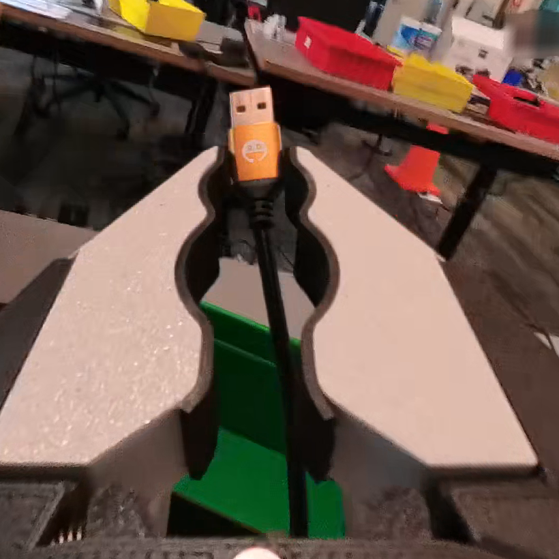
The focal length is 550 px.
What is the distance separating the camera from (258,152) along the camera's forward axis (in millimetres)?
128

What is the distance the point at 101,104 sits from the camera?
2881 mm

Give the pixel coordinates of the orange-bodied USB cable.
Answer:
(256, 146)

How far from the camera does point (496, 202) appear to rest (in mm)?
3883

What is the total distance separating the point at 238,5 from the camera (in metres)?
2.578

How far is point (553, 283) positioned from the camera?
9.714 feet

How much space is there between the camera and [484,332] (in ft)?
0.275

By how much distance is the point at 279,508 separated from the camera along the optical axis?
0.434 meters

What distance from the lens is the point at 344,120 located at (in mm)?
1807
